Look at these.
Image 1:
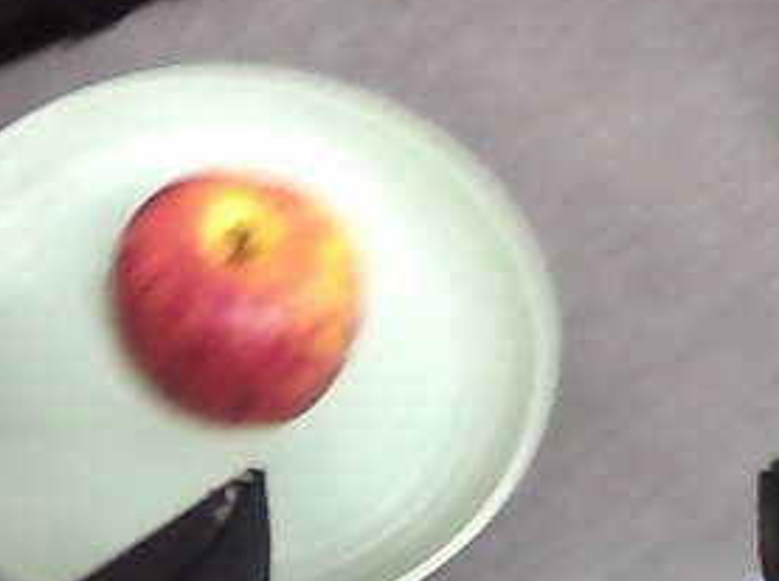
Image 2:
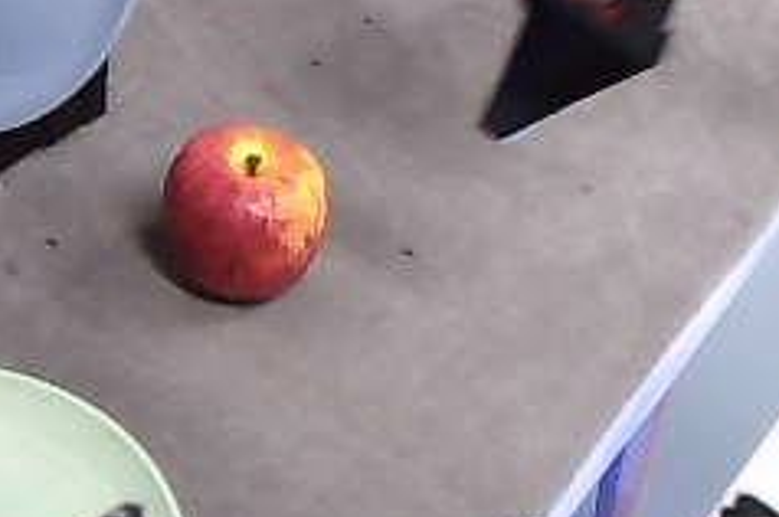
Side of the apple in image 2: left.
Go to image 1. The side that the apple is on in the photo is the left.
